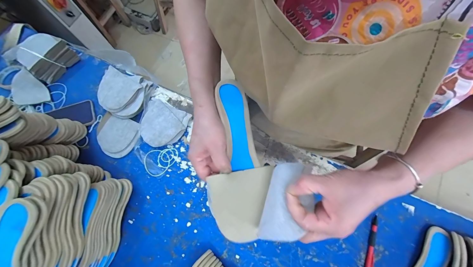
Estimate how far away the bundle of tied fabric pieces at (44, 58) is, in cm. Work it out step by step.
Opposite edges: (28, 37), (64, 73)
Physical size ≈ 15.2 cm
Size in pixels = √((64 - 28)² + (73 - 37)²) = 51 px
Focal length ≈ 210 px
Depth = focal length · physical size / size in pixels = 210 · 15.2 / 51 = 62.6 cm
